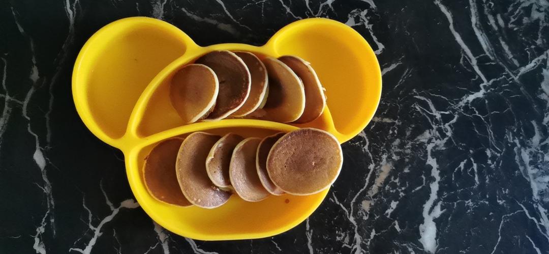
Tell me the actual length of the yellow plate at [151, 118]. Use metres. roughly 0.210m
